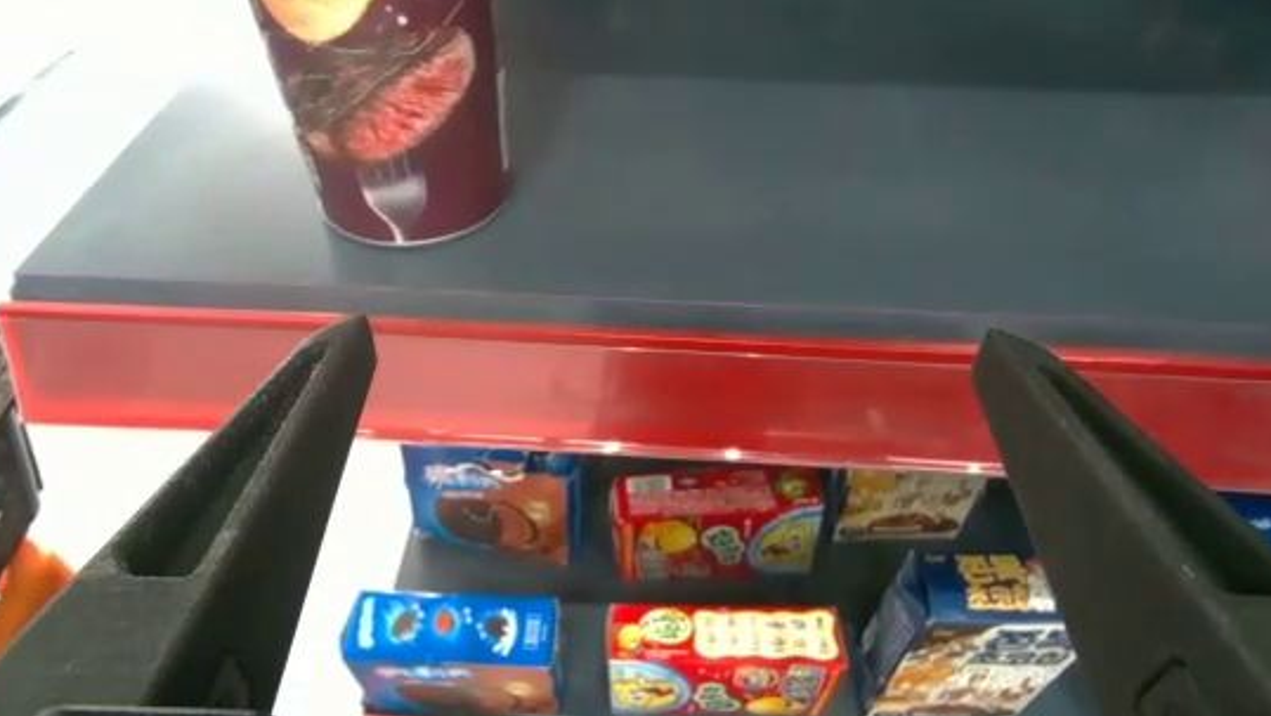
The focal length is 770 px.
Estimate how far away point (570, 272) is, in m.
0.223
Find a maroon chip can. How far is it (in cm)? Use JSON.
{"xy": [379, 27], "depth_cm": 18.7}
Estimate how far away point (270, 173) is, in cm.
25.7
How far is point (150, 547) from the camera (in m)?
0.081
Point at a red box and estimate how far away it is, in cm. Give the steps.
Location: (750, 660)
Edges: (610, 660), (846, 660)
Size in pixels = 846 - 610 = 236 px
Actual size: about 13.1 cm
Distance = focal length * actual size / size in pixels = 770 * 13.1 / 236 = 42.7 cm
